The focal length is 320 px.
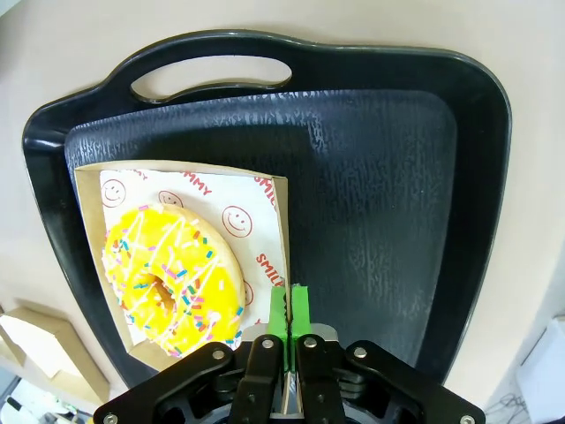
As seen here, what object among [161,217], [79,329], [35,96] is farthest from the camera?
[79,329]

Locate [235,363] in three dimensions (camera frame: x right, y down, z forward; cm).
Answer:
(-1.5, 4.6, 9.6)

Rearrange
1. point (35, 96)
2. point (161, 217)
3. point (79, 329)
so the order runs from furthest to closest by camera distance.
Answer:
point (79, 329) → point (35, 96) → point (161, 217)

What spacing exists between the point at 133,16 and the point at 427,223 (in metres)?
0.21

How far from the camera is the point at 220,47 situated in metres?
0.12

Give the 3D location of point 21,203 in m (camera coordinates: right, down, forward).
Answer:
(-0.241, -0.014, 0.226)

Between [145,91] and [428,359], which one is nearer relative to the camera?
[145,91]

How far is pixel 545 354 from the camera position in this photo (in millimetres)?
1158

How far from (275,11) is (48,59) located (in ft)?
0.54

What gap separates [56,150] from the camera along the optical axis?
0.18 metres

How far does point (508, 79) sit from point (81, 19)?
0.835 ft

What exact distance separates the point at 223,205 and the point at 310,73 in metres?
0.07

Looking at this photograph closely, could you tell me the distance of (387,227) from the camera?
17.4cm

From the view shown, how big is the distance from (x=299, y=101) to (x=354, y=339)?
0.16m

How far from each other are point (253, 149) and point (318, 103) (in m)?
0.04

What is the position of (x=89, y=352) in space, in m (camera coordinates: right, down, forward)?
(-0.231, 0.158, 0.313)

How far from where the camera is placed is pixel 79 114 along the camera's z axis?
16.2 centimetres

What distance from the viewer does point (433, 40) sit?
129 mm

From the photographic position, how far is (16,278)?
0.28 meters

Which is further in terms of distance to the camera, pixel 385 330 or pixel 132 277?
pixel 385 330

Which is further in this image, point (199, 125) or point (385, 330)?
point (385, 330)

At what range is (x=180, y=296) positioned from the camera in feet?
0.52

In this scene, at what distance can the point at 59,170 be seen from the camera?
0.621 ft
